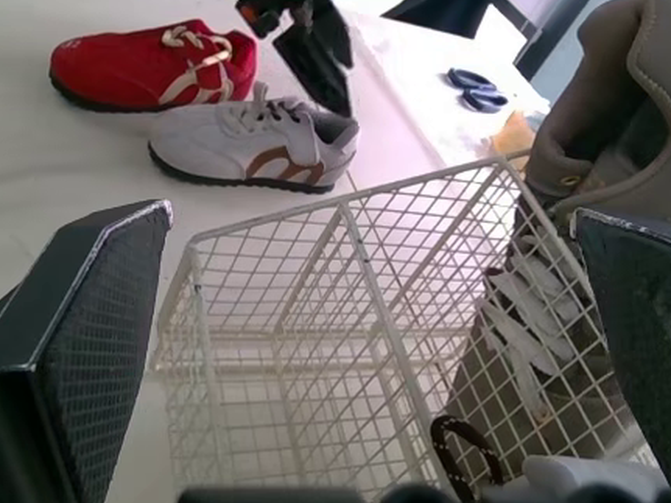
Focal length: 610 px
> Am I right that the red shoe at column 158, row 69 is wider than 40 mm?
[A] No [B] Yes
[B]
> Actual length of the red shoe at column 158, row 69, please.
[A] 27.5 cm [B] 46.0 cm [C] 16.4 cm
[C]
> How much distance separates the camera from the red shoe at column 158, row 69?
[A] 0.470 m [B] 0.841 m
[A]
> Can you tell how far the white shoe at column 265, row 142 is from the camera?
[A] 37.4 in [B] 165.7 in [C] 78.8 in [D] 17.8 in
[D]
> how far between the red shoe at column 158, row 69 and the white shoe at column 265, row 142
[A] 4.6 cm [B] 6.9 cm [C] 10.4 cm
[C]
